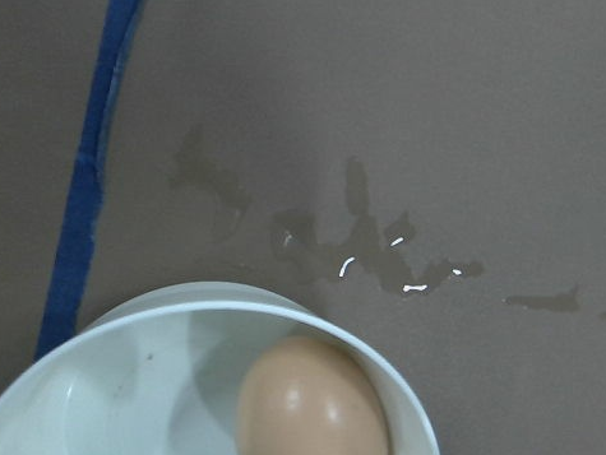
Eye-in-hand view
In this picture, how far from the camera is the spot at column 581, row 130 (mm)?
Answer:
Approx. 195 mm.
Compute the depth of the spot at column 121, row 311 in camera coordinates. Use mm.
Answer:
Approx. 169 mm.
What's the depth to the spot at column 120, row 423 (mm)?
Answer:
Approx. 188 mm.
